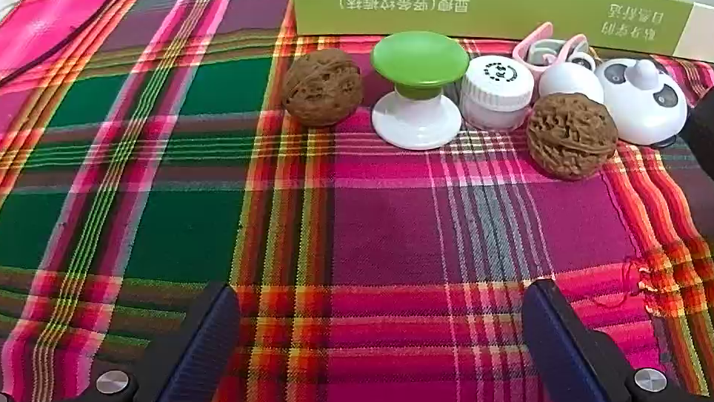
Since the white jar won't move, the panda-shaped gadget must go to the left in the image to meet it.
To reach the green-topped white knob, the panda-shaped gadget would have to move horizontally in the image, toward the left.
